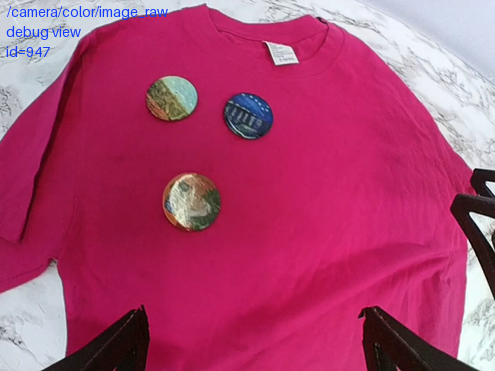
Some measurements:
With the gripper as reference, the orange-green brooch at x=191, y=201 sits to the left.
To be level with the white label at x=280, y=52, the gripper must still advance 8.2 inches.
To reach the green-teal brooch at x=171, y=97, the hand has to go left.
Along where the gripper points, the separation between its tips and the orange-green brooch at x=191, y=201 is 4.2 inches.
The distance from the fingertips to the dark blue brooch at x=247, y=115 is 6.7 inches.
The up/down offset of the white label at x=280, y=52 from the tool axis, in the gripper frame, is 4.5 inches up.
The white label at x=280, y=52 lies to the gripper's right.
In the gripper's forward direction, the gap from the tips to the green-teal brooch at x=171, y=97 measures 6.0 inches.
